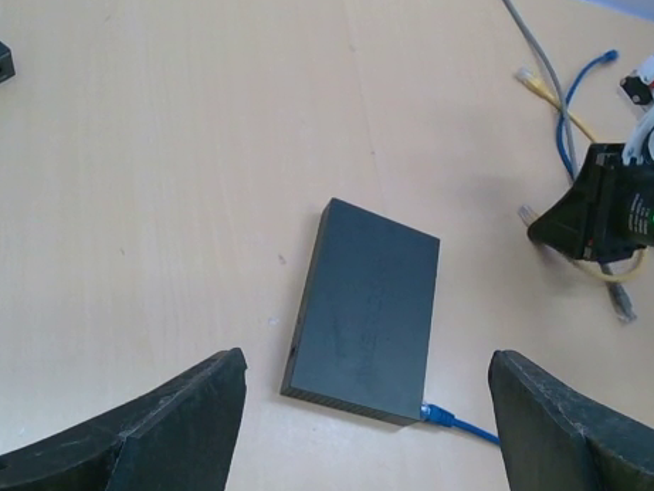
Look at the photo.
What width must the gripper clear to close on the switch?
Approx. 0.102 m

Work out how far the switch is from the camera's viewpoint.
Approx. 0.414 m

